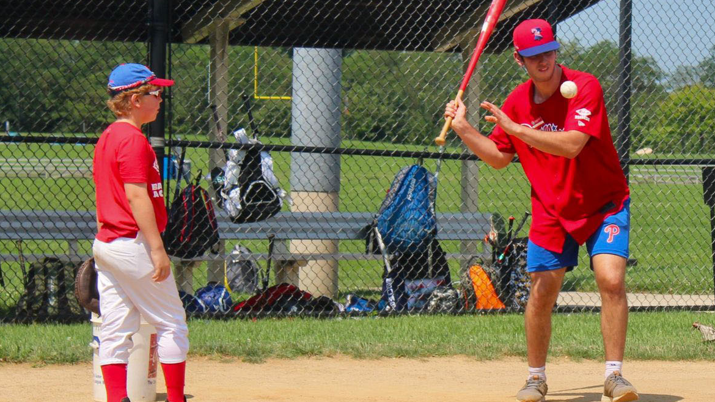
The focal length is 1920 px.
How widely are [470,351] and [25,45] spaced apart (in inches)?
998

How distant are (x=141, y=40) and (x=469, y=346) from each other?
7499 millimetres

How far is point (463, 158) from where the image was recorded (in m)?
14.9

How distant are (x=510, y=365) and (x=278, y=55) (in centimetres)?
2637

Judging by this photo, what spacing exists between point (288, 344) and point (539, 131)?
407 centimetres

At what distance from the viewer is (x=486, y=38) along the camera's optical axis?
33.4 ft

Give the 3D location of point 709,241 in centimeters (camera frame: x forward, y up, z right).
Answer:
(3518, -73, 644)

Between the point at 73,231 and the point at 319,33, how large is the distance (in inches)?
194

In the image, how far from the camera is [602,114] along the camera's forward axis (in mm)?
9006

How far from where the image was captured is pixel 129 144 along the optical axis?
7746mm

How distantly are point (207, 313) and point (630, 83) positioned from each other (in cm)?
389

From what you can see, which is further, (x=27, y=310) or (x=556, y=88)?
(x=27, y=310)

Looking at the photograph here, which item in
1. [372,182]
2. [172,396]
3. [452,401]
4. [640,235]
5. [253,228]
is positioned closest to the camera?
[172,396]

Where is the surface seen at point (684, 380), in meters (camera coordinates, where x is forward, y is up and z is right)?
(11.15, -1.04, 1.90)

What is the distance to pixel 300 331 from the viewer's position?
13.4 meters

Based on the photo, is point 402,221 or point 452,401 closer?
point 452,401

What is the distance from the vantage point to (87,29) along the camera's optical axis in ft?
63.8

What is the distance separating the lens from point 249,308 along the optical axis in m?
15.0

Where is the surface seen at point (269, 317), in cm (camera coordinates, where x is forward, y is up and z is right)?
(1456, -89, -67)

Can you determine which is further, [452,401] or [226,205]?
[226,205]

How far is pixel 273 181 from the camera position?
54.3 ft

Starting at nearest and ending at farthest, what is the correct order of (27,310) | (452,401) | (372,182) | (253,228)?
(452,401), (27,310), (253,228), (372,182)

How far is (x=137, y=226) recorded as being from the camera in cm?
780
